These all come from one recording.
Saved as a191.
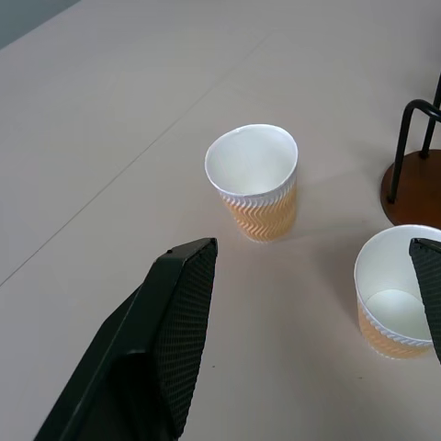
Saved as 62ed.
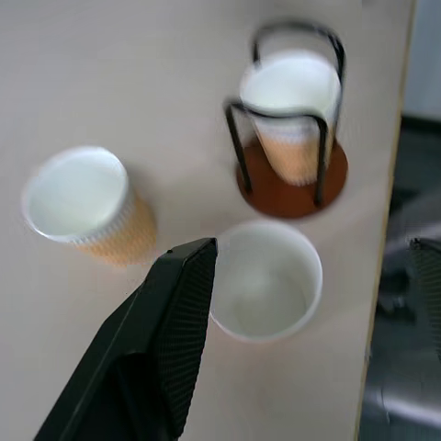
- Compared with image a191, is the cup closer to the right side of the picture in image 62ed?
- No.
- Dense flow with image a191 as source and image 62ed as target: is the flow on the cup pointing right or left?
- Left.
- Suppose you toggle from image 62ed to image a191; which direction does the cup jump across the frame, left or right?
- Right.
